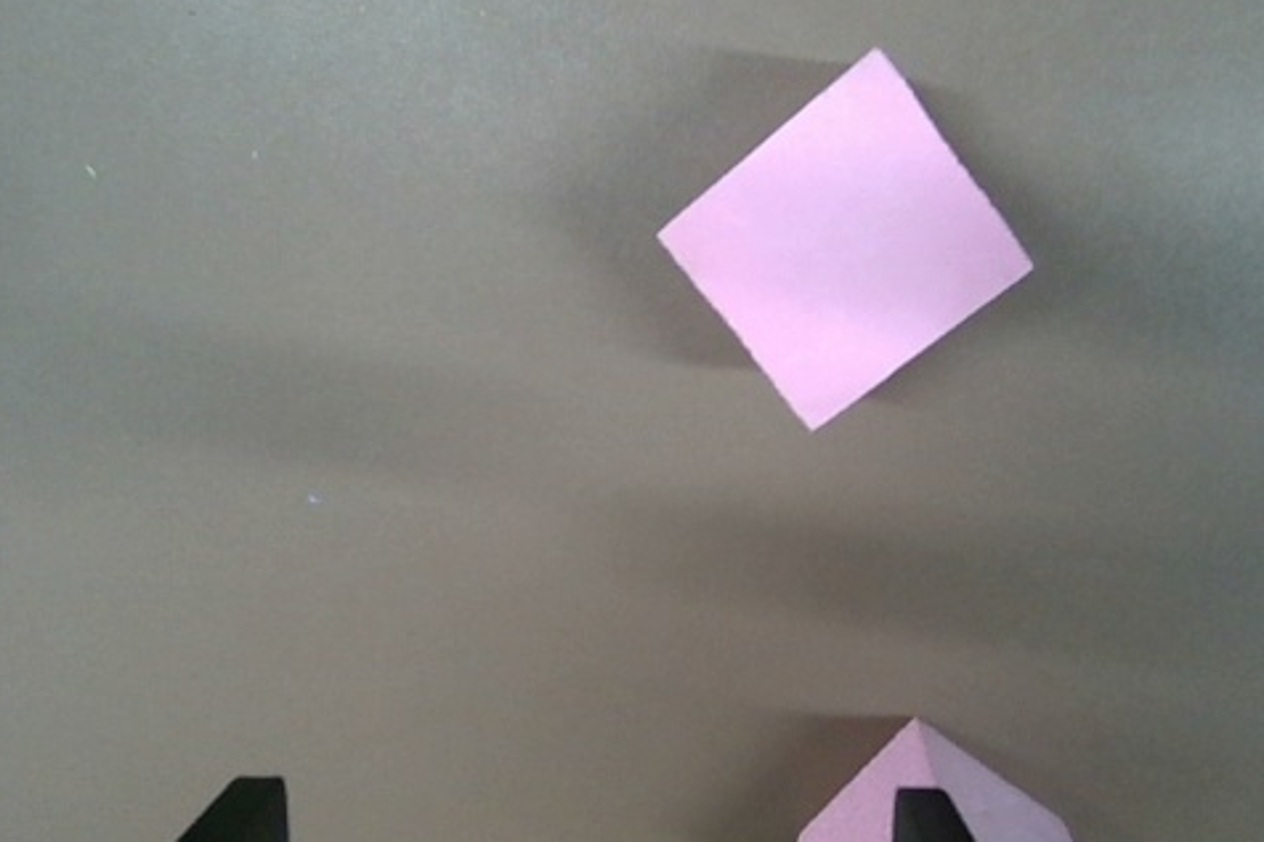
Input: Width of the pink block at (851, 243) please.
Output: About 60 mm
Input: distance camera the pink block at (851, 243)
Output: About 229 mm
